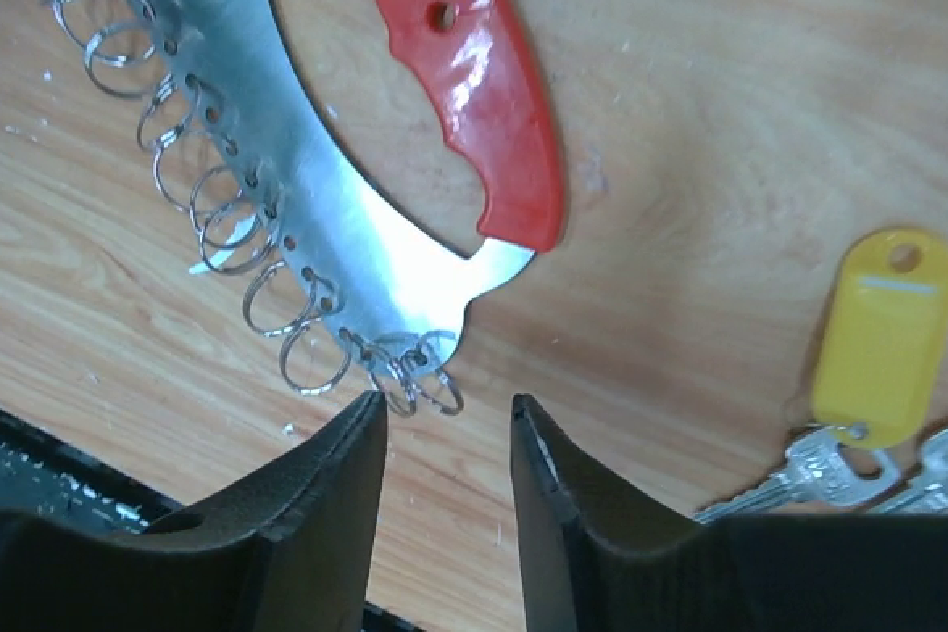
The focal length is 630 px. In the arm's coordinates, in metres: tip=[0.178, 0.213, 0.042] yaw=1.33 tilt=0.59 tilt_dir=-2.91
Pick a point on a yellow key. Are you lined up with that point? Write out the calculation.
Yellow key: pixel (900, 279)
Going straight down, the gripper lands at: (482, 361)
Error right in the image ≈ 0.095 m
Error up in the image ≈ 0.034 m
Image right, in the arm's axes = (cos(yaw), sin(yaw)) = (cos(1.33), sin(1.33)) = (0.238, 0.971)
Image up, in the arm's axes = (-sin(yaw), cos(yaw)) = (-0.971, 0.238)
Move = error right × image right + error up × image up = 0.095 × (0.238, 0.971) + 0.034 × (-0.971, 0.238) = (-0.010, 0.100) m
Target = tip + move = (0.178, 0.213) + (-0.010, 0.100) = (0.168, 0.313) m
Length of the move = √((-0.010)² + 0.100²) = 0.100 m
Lined up (within 0.02 m)? 0.100 ≥ 0.02, so no
